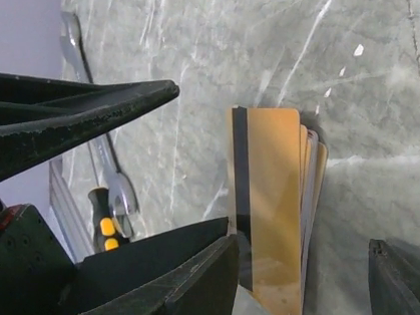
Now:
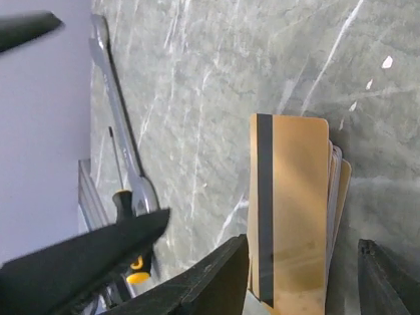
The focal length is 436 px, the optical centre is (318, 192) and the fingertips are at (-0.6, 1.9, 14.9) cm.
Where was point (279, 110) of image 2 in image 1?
[256, 101]
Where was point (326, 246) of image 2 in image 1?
[304, 229]
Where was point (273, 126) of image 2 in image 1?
[247, 120]
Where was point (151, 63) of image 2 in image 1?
[127, 59]
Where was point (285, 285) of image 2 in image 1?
[264, 268]
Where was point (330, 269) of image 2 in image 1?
[308, 249]
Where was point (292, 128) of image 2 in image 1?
[266, 120]
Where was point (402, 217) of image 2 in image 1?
[375, 192]
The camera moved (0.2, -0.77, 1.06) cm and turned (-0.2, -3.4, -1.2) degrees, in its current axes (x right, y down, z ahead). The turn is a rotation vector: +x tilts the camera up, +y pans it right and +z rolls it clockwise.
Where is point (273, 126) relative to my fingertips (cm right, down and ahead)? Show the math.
In image 1: (247, 120)
Lens distortion: small
Corrected for the turn = (247, 120) rotated by (0.2, 3.4, 1.2) degrees = (275, 118)
Parallax in y = 118 - 126 = -8 px, too small to triangulate
Depth ≈ 15.6 cm
Right of the camera = (x - centre x) * depth / focal length = (273 - 318) * 15.6 / 436 = -1.6 cm
Down from the camera = (y - centre y) * depth / focal length = (126 - 192) * 15.6 / 436 = -2.4 cm
Offset = (right, down, depth) - fingertips = (-1.6, -2.4, 15.6) - (-0.6, 1.9, 14.9) = (-1.0, -4.3, 0.7) cm
Would closing now pinch that exact spot? no
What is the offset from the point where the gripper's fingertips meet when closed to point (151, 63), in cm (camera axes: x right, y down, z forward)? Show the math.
In image 1: (127, 59)
Lens distortion: small
Corrected for the turn = (127, 59) rotated by (0.2, 3.4, 1.2) degrees = (160, 57)
Parallax in x = 160 - 151 = 9 px, too small to triangulate
Depth ≈ 31.3 cm
Right of the camera = (x - centre x) * depth / focal length = (151 - 318) * 31.3 / 436 = -12.0 cm
Down from the camera = (y - centre y) * depth / focal length = (63 - 192) * 31.3 / 436 = -9.3 cm
Offset = (right, down, depth) - fingertips = (-12.0, -9.3, 31.3) - (-0.6, 1.9, 14.9) = (-11.4, -11.2, 16.4) cm
Would closing now pinch that exact spot? no
